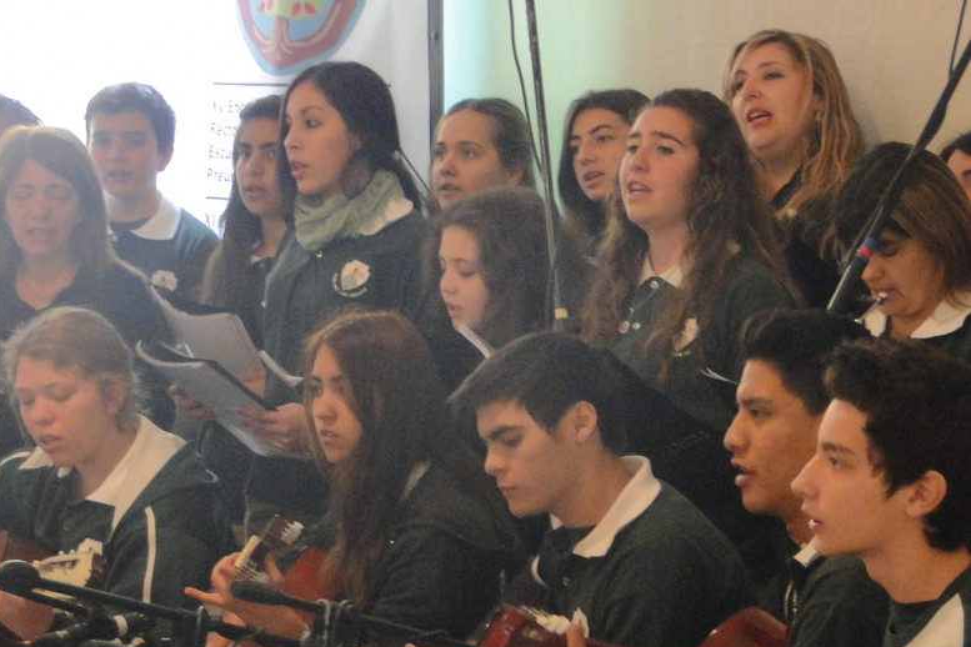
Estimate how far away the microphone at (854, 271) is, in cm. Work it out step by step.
Edges: (874, 237), (840, 314)
Real size parallel to the image plane ≈ 11.8 cm
Size in the image = √((874 − 840)² + (314 − 237)²) = 84 px
Focal length ≈ 3240 px
Depth = focal length × real size / size in the image = 3240 × 11.8 / 84 = 455.1 cm
